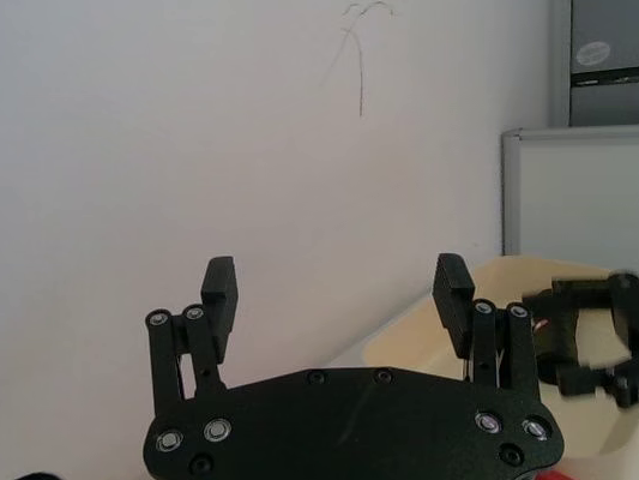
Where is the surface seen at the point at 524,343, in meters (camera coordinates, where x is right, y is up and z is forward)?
(0.064, -0.033, 0.147)

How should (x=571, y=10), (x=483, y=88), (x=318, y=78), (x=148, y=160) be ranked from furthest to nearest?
(x=571, y=10) → (x=483, y=88) → (x=318, y=78) → (x=148, y=160)

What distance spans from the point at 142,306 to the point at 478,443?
1.140ft

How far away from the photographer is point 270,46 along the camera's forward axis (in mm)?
463

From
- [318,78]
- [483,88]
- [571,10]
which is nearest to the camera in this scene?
[318,78]

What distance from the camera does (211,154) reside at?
43.1 centimetres

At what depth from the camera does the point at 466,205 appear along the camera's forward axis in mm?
847

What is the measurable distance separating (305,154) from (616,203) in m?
0.629

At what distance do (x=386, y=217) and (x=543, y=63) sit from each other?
2.275 feet

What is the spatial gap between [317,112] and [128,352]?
0.312 m

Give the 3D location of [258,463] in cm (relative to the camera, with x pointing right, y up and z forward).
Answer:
(-1.3, -4.8, 10.3)

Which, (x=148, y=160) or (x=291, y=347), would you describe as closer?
(x=148, y=160)

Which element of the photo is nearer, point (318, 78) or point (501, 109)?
point (318, 78)

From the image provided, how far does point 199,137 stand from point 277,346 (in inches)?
9.48

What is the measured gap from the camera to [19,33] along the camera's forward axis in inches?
12.08

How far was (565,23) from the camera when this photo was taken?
1.070 meters

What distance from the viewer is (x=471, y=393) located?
118 mm

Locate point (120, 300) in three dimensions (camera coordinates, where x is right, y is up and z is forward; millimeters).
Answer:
(-161, -49, 386)

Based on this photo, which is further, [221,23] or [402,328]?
[402,328]

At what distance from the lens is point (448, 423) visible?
11.1cm

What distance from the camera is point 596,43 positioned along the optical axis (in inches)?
41.77

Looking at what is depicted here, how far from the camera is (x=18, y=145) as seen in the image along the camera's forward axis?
317 mm

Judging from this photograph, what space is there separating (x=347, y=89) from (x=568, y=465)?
440 mm
